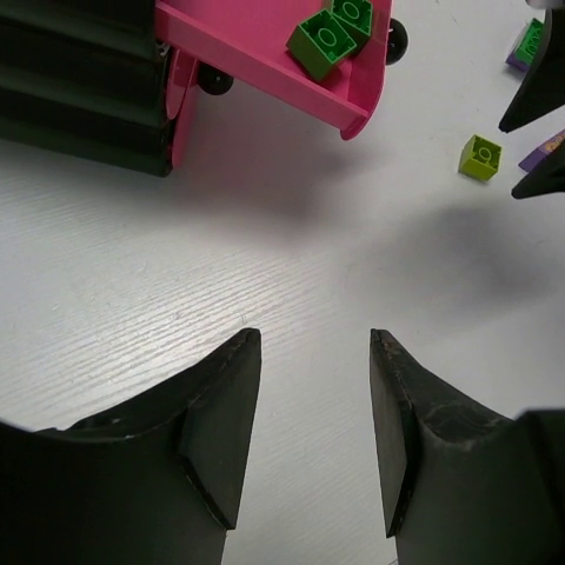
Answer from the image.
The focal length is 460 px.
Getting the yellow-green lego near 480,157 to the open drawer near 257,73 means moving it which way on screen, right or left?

Left

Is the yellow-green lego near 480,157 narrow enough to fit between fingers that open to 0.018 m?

No

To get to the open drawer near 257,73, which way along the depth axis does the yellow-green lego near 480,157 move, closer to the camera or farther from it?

Closer

